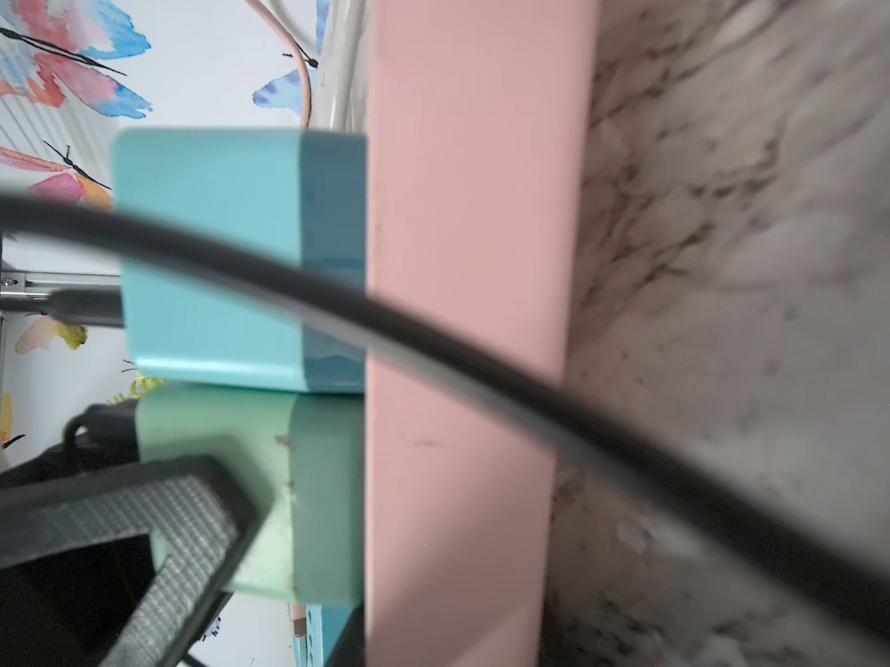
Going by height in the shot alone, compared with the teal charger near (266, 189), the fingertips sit lower.
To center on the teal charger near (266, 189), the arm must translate left.
